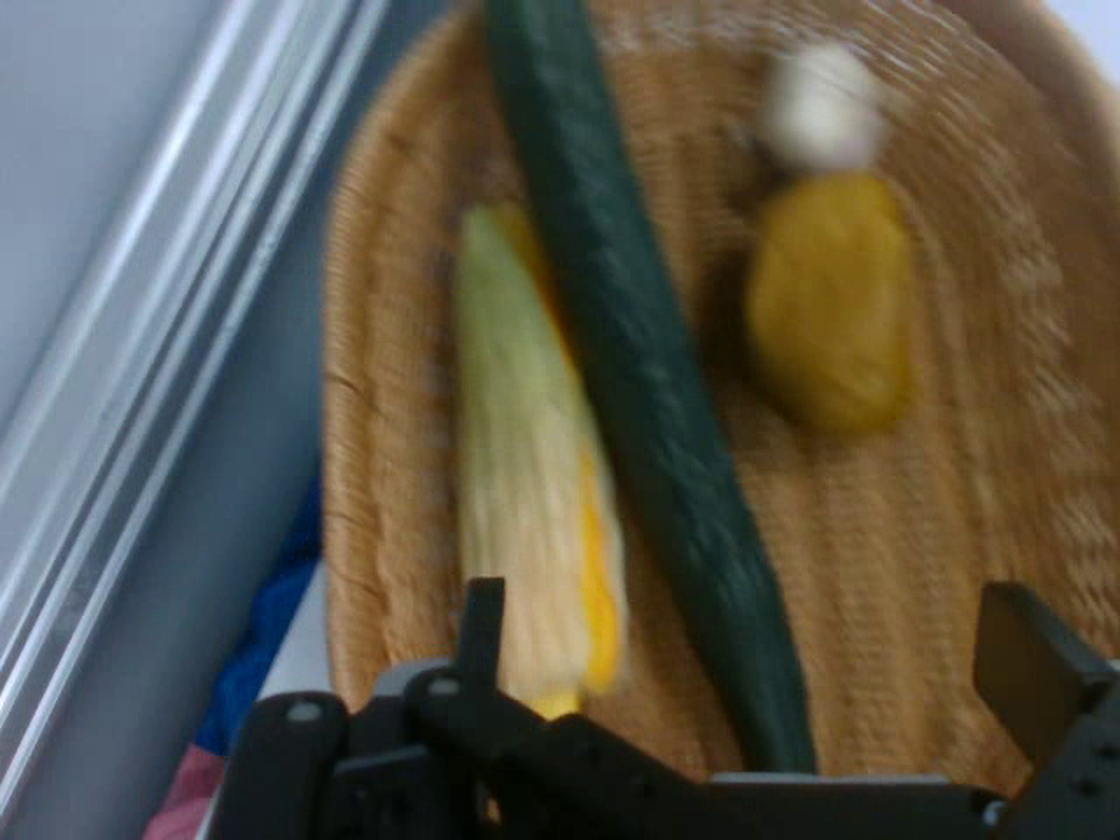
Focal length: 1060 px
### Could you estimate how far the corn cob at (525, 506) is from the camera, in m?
0.349 metres

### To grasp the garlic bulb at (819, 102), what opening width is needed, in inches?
1.7 inches

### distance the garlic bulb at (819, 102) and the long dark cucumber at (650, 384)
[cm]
12.4 centimetres

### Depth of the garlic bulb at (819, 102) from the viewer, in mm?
375 millimetres

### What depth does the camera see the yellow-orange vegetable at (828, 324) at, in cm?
35.5 centimetres

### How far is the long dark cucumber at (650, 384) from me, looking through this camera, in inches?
13.4 inches

